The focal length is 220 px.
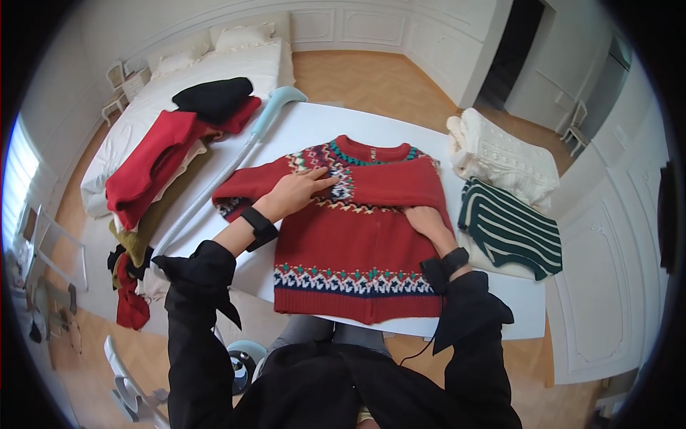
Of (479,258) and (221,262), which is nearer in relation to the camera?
(221,262)

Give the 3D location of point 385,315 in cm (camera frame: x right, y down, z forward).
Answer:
(7.7, 17.2, 35.2)

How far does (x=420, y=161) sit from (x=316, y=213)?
0.271 meters

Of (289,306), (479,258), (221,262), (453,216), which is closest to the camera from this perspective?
(221,262)

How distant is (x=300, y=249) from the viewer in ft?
1.303

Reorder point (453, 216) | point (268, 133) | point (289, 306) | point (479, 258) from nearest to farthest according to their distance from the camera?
1. point (289, 306)
2. point (479, 258)
3. point (453, 216)
4. point (268, 133)

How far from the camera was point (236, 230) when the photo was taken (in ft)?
1.022

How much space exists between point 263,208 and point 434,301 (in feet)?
1.140

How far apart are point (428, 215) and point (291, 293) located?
0.299 metres

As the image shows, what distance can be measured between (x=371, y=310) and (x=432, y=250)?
0.570 feet

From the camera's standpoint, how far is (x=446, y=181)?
1.729 ft

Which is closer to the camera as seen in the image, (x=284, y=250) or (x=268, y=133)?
(x=284, y=250)

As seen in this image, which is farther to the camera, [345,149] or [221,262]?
[345,149]

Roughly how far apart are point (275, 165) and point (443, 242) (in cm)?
40.1

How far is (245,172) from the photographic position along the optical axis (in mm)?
471

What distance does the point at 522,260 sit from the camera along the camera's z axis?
37.8 cm

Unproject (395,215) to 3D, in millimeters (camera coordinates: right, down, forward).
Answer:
(111, -3, 442)

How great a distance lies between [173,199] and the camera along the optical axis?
0.438 m

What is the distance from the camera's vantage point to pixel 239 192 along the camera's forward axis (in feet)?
1.356

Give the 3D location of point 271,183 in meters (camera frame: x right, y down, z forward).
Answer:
(-0.146, -0.070, 0.440)

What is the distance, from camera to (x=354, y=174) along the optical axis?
0.478 m

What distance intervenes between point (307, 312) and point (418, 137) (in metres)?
0.541

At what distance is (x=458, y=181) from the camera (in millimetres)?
520
